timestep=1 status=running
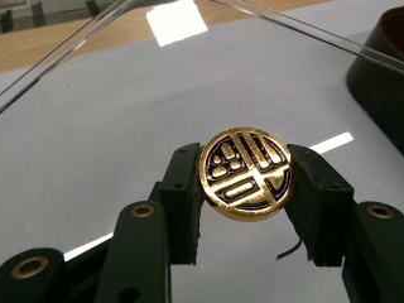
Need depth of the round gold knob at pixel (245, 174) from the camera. ~91 millimeters
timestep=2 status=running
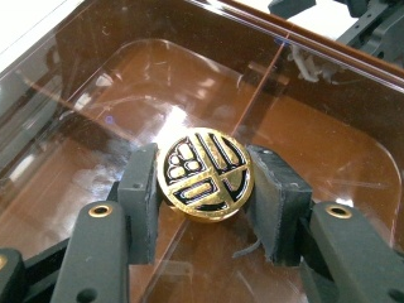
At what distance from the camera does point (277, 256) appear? ~81 millimeters
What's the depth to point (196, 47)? ~233 millimeters
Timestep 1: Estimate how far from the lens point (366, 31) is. ~321 millimeters
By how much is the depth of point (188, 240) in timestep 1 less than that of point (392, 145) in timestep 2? 134 millimeters
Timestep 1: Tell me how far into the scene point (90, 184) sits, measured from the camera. ~214 millimeters
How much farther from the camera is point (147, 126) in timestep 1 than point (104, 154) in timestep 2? 57 millimeters
